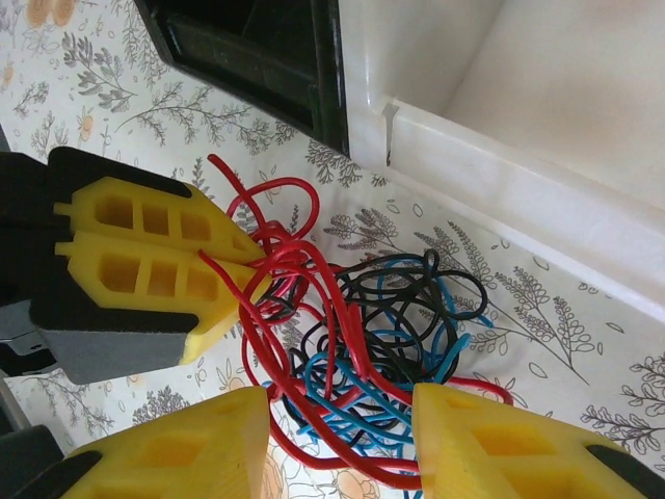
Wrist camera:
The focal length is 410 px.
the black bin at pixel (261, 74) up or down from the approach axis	up
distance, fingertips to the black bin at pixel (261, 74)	5 inches
